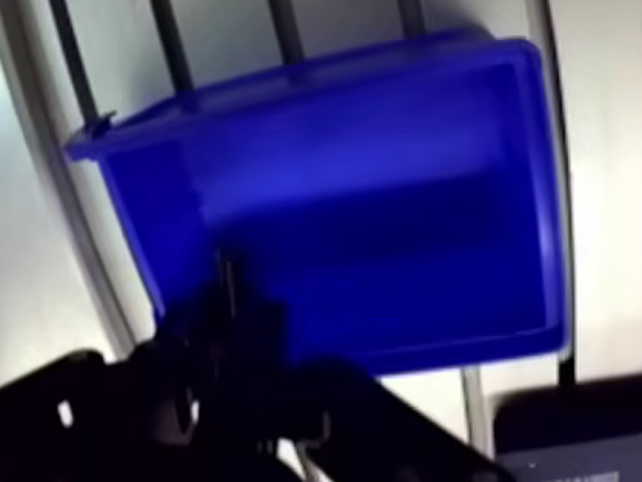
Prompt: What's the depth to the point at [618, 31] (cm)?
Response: 20.3 centimetres

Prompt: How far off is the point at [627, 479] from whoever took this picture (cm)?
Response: 29.7 centimetres

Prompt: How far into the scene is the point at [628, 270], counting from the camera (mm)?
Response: 247 millimetres

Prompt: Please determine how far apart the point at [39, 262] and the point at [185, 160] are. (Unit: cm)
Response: 10.3 centimetres

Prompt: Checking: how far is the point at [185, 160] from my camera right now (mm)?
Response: 253 millimetres

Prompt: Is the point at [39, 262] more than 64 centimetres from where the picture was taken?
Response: no

